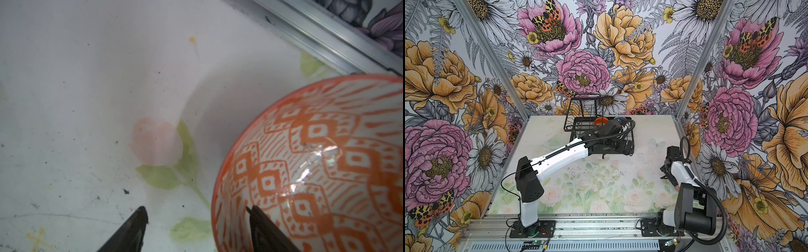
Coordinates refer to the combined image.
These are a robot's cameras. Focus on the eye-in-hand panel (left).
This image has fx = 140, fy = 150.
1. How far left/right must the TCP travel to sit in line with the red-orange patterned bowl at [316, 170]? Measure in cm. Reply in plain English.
About 8.5 cm to the right.
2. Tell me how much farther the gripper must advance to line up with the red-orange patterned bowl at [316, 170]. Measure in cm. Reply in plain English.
That'd be 1.6 cm.
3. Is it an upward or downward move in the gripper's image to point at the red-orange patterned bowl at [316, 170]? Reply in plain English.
Head up to aim at the red-orange patterned bowl at [316, 170].
